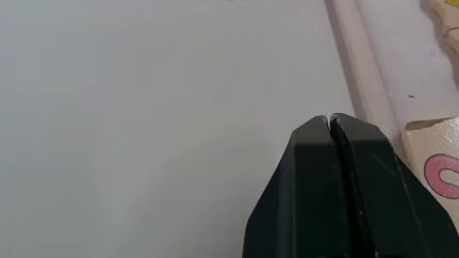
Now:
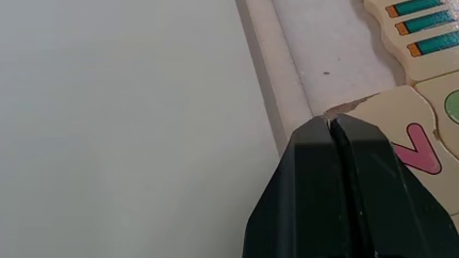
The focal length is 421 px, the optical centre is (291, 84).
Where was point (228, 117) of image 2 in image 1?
hidden
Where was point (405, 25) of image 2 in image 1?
out of view
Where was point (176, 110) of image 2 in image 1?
[278, 114]
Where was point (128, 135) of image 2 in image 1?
[237, 131]
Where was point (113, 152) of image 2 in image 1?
[224, 144]
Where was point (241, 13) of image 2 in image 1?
[336, 35]
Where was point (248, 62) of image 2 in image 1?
[342, 79]
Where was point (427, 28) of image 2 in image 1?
out of view
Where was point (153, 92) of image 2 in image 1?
[259, 96]
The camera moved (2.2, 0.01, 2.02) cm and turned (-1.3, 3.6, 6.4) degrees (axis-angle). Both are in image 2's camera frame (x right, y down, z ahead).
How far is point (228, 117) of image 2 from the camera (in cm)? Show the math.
In image 1: hidden, so can't triangulate
Depth by eye: about 12.3 cm
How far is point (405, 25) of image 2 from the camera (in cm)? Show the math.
In image 1: out of view, so can't triangulate
Depth by eye: about 13.0 cm
